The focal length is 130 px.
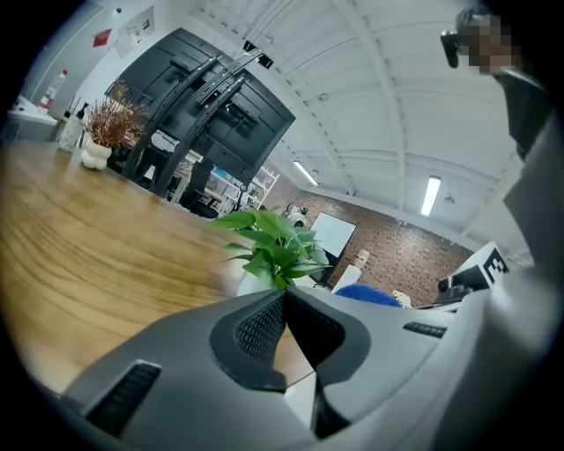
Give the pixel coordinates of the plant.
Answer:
[274, 247]

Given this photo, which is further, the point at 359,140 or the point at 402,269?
the point at 402,269

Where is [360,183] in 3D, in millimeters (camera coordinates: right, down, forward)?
(2189, -1153, 3370)

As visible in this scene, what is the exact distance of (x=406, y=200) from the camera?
2.647 meters

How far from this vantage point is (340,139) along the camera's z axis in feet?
7.724

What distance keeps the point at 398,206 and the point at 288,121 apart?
3.806 metres

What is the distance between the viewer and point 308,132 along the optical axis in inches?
102.29

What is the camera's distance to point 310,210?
4719mm

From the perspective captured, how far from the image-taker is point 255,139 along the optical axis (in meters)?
0.790

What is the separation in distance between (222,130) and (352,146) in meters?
2.674

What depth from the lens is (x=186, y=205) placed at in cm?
160.6

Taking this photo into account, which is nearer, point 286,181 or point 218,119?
point 218,119

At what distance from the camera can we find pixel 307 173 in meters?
3.944

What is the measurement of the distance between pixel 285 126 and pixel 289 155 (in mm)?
3235

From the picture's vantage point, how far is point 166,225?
0.947ft

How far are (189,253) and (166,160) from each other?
1.613 m

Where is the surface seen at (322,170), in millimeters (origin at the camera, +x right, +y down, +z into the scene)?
(1221, -1666, 3849)

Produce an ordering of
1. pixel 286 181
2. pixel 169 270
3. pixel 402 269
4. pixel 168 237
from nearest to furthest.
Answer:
pixel 169 270
pixel 168 237
pixel 402 269
pixel 286 181
